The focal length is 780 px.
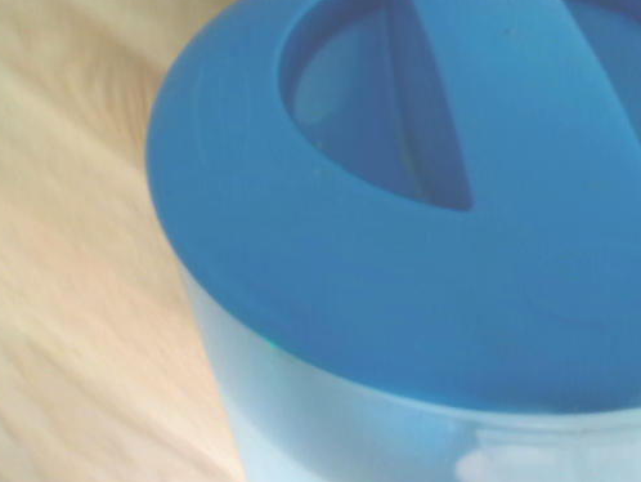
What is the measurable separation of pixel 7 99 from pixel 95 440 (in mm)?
186

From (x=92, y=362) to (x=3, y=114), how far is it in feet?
0.46

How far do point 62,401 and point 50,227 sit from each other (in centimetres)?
9.1

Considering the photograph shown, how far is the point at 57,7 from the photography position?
0.43m

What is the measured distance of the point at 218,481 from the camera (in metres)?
0.42

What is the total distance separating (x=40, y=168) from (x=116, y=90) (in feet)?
0.19

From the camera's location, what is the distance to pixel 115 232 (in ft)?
1.39

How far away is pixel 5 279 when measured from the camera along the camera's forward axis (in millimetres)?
412

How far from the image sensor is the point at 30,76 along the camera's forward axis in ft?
1.40

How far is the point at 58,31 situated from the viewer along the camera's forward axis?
0.43 meters

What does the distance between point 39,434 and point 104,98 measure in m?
0.18

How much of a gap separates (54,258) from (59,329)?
1.47 inches

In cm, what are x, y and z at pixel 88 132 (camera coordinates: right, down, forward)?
(-12.6, -5.9, 42.8)

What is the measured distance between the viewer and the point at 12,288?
0.41 metres

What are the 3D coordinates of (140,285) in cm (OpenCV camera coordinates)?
(-9.7, 2.4, 42.3)

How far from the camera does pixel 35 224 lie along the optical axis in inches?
16.45

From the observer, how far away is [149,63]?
438 mm

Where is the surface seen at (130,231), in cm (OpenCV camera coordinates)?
(-10.3, -0.5, 42.6)
